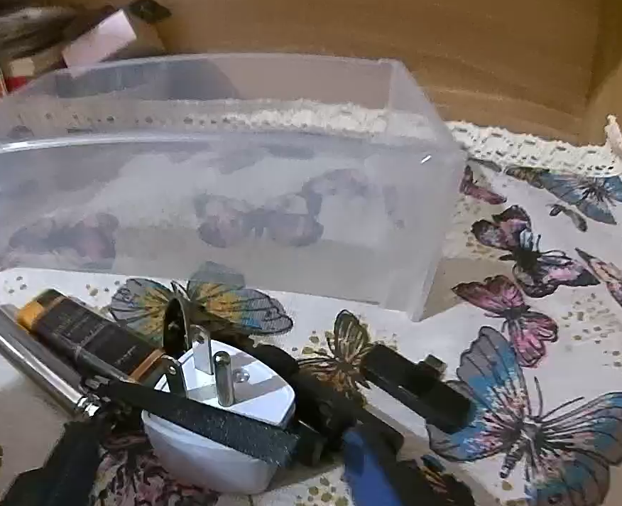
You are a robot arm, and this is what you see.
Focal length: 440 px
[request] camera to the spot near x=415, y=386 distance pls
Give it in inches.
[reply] 6.0 in
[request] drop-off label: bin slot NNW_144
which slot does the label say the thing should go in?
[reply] slot NNW_144
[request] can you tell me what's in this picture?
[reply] a clear plastic bin sits on a butterfly-print cloth with lace trim, with a white plug adapter, a battery and some black items in front of it.
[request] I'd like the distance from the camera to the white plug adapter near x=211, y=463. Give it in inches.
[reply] 4.1 in
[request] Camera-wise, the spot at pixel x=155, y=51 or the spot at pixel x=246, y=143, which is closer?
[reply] the spot at pixel x=246, y=143
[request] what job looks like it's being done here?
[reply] it looks like small items are being sorted or tidied into a container.
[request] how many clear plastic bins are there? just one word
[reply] one
